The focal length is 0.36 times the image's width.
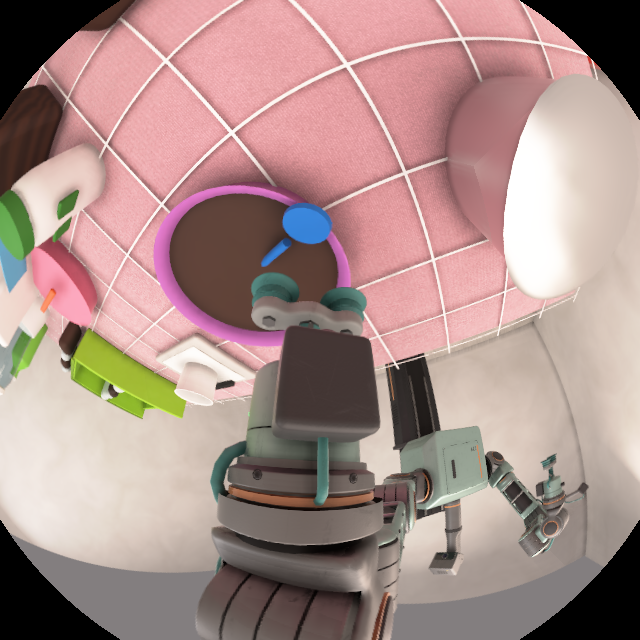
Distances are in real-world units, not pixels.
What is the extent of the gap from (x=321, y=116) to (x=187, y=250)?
247 mm

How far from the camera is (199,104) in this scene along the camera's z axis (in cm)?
15.2

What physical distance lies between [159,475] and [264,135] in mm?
2524

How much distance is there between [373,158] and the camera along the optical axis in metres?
0.219

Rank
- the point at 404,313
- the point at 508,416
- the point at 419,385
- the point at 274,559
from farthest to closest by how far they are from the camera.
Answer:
1. the point at 508,416
2. the point at 419,385
3. the point at 404,313
4. the point at 274,559

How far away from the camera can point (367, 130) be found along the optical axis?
0.629 feet

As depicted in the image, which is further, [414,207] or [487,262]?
[487,262]

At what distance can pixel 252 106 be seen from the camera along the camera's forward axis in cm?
16.6

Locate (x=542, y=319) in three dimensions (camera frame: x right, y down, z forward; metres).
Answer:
(2.017, -0.005, 1.356)

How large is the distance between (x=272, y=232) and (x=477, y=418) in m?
2.082

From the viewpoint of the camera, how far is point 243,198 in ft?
0.734

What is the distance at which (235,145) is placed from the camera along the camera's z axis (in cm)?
20.3

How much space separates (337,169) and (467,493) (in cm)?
97.2

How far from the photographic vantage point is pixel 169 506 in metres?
1.302

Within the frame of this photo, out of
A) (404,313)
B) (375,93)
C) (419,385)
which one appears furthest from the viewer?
(419,385)

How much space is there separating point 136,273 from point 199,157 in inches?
11.13

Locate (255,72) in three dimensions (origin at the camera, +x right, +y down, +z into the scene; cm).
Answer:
(-7.0, -26.8, 13.2)

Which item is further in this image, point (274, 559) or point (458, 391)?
point (458, 391)

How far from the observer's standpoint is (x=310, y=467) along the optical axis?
0.210 feet

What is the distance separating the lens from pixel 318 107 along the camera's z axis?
172 millimetres

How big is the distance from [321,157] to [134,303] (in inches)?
20.05

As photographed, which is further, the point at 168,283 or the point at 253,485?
the point at 168,283

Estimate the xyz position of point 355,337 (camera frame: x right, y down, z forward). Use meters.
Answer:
(0.013, 0.006, 0.080)
